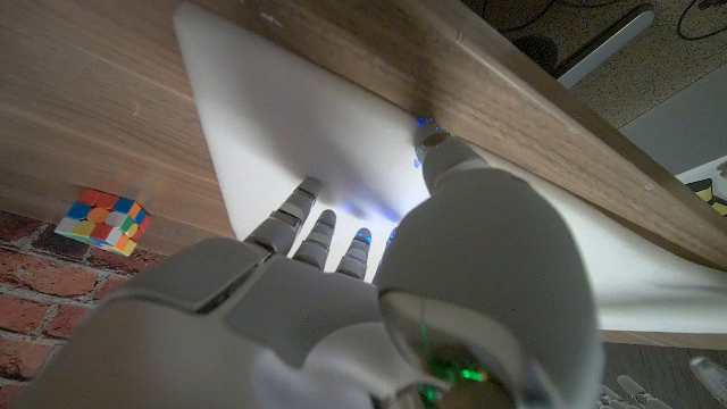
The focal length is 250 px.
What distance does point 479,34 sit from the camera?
0.331 ft

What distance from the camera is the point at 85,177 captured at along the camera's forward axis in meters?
0.291

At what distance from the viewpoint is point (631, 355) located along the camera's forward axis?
1418 millimetres

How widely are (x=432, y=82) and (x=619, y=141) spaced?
0.352 ft

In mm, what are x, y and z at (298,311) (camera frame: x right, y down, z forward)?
(-17, 22, 60)

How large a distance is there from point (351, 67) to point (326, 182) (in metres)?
0.074

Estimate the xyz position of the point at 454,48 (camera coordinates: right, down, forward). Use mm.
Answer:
(35, -61, 101)

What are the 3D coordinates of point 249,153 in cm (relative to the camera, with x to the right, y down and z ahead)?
(-8.1, -3.7, 17.2)

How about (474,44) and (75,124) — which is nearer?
(474,44)

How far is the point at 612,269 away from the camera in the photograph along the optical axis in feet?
0.748

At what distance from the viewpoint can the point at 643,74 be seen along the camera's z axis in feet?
2.302

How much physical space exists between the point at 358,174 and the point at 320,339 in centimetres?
11.4

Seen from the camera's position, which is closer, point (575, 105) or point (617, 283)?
point (575, 105)

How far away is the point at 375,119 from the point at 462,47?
4.7cm

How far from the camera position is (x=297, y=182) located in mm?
181

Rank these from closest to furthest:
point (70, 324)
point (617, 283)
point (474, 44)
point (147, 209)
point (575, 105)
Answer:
point (474, 44) < point (575, 105) < point (617, 283) < point (147, 209) < point (70, 324)

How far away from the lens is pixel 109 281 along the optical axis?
568 mm

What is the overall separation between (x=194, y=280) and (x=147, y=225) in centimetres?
41.4

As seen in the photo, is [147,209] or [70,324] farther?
[70,324]

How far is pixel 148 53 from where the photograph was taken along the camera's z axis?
0.422 ft

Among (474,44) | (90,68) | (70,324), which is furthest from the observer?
(70,324)

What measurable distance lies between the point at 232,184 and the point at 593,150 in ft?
0.807

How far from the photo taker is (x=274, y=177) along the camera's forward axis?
184 millimetres
